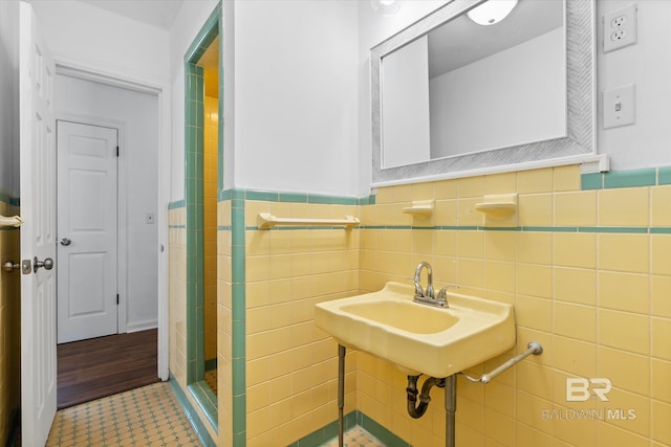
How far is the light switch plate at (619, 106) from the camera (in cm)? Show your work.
Endpoints: (619, 86), (619, 127)
Physical size ≈ 11.3 cm
Apparent size = 127 − 86 = 41 px
Focal length ≈ 320 px
Depth = focal length × physical size / apparent size = 320 × 11.3 / 41 = 88.2 cm
